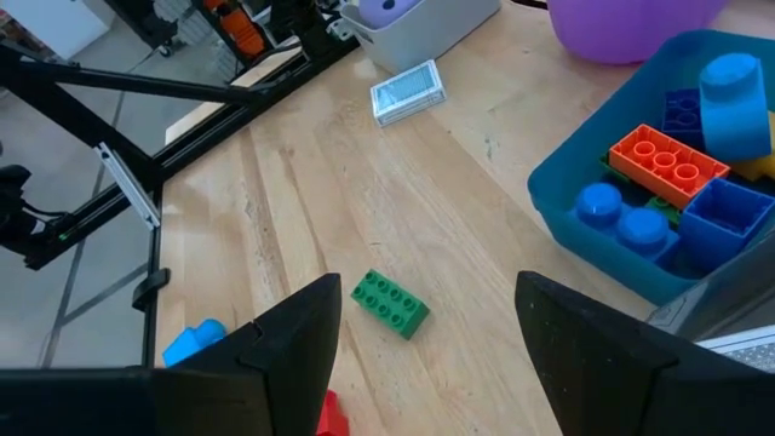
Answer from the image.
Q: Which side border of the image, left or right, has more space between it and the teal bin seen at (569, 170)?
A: Left.
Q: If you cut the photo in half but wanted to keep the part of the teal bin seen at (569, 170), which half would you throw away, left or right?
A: Left.
